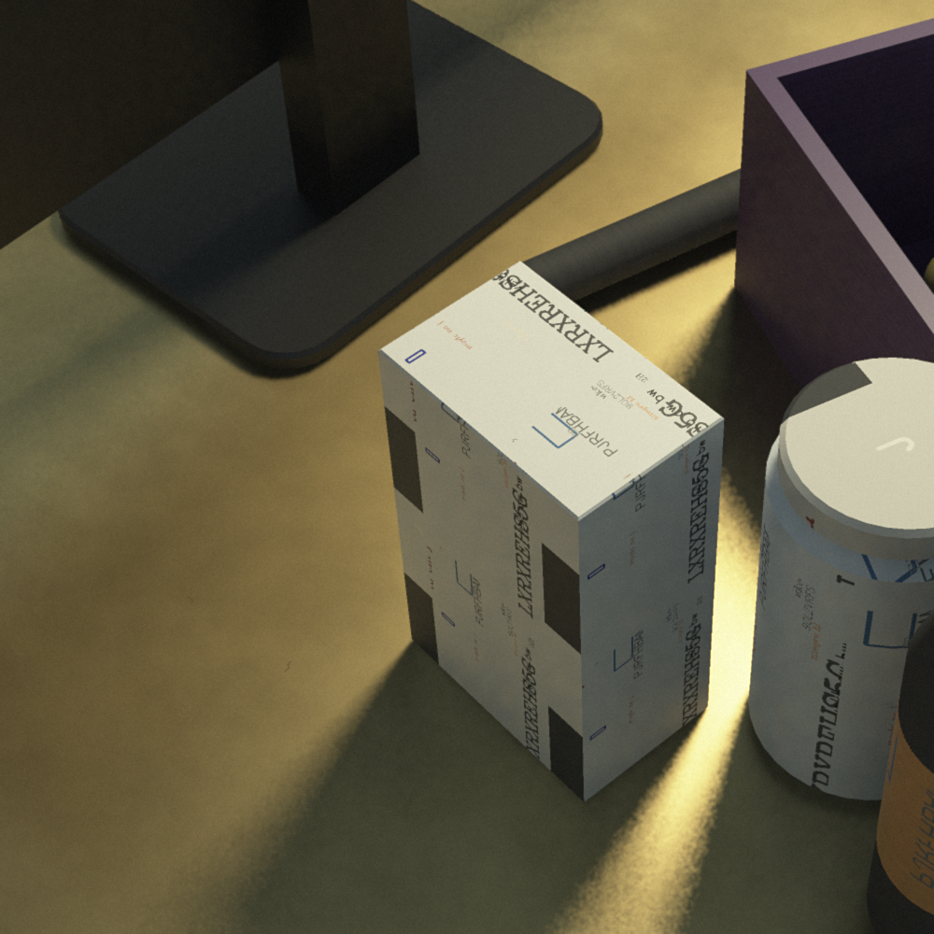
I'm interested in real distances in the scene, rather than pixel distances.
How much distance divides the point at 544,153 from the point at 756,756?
334 mm

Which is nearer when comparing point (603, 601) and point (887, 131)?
point (603, 601)

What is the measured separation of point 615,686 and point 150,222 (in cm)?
36.1

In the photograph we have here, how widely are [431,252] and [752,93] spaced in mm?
172

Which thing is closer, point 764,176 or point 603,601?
point 603,601

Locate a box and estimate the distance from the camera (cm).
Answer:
(555,523), 69.4 cm

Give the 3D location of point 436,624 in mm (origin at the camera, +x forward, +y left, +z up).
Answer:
(823, 11, -59)

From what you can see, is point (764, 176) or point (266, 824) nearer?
point (266, 824)

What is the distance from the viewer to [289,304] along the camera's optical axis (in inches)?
37.94

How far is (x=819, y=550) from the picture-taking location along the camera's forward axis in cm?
70.1

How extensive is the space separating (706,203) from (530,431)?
0.300 metres

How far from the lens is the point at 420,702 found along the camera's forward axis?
2.736 feet

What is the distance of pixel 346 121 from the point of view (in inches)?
38.16

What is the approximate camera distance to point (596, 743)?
2.557 ft

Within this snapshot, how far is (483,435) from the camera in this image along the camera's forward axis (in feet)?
2.308

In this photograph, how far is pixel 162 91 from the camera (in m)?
0.911

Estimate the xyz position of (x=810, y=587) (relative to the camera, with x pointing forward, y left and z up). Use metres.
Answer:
(0.715, -0.111, -0.039)

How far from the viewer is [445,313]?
74.0 cm
